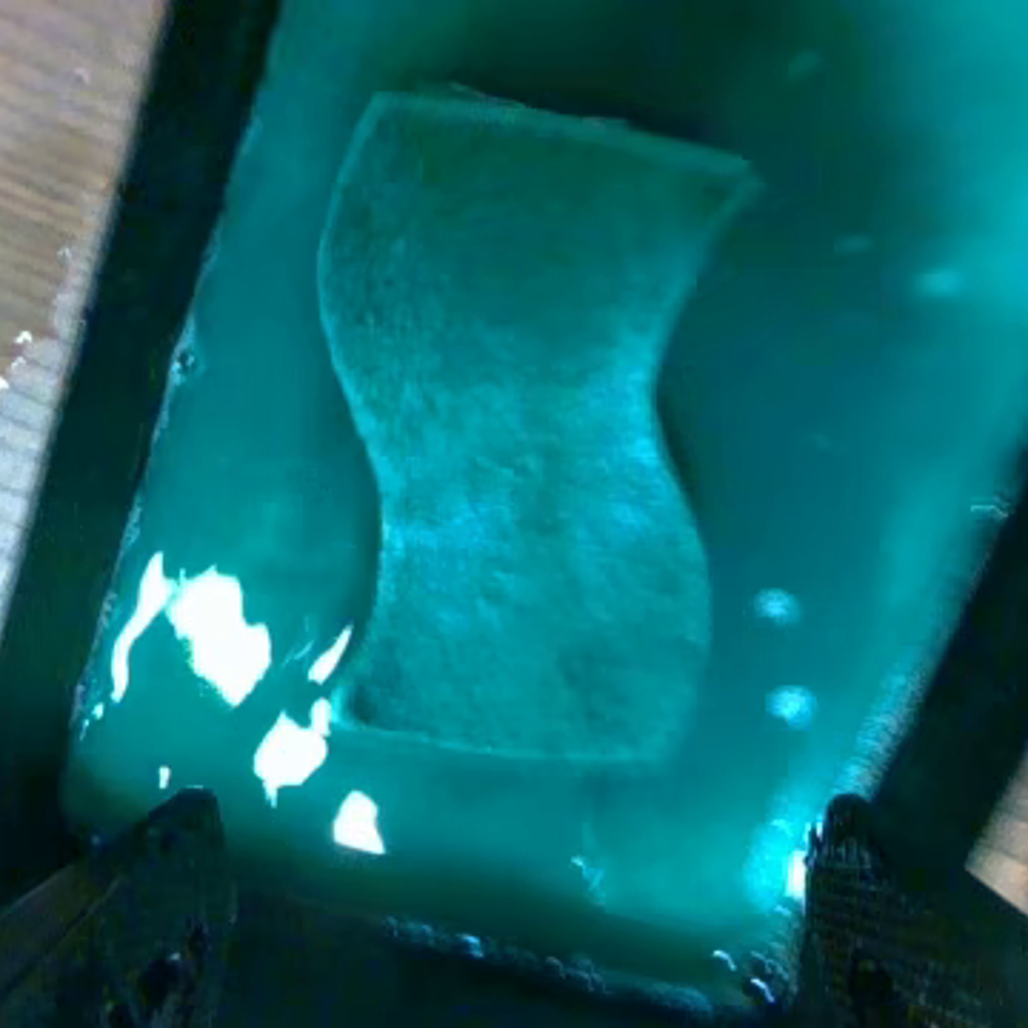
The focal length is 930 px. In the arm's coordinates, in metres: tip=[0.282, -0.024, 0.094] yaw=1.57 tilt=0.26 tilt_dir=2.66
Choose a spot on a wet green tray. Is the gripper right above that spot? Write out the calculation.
Wet green tray: pixel (109, 455)
Spot straight below the gripper: (465, 609)
Offset right in the image ~ -0.068 m
Offset up in the image ~ 0.024 m
Image right, in the arm's axes = (cos(yaw), sin(yaw)) = (cos(1.57), sin(1.57)) = (0.001, 1.000)
Image up, in the arm's axes = (-sin(yaw), cos(yaw)) = (-1.000, 0.001)
Move = offset right * image right + offset up * image up = -0.068 * (0.001, 1.000) + 0.024 * (-1.000, 0.001) = (-0.024, -0.068) m
Target = tip + move = (0.282, -0.024) + (-0.024, -0.068) = (0.258, -0.092) m
Length of the move = sqrt((-0.024)**2 + (-0.068)**2) = 0.072 m
Lined up (within 0.02 m)? 0.072 >= 0.02, so no
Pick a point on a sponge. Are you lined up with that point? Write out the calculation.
Sponge: pixel (518, 489)
Spot straight below the gripper: (465, 609)
Offset right in the image ~ 0.010 m
Offset up in the image ~ 0.022 m
Image right, in the arm's axes = (cos(yaw), sin(yaw)) = (cos(1.57), sin(1.57)) = (0.001, 1.000)
Image up, in the arm's axes = (-sin(yaw), cos(yaw)) = (-1.000, 0.001)
Move = offset right * image right + offset up * image up = 0.010 * (0.001, 1.000) + 0.022 * (-1.000, 0.001) = (-0.022, 0.010) m
Target = tip + move = (0.282, -0.024) + (-0.022, 0.010) = (0.260, -0.014) m
Length of the move = sqrt((-0.022)**2 + 0.010**2) = 0.024 m
Lined up (within 0.02 m)? 0.024 >= 0.02, so no
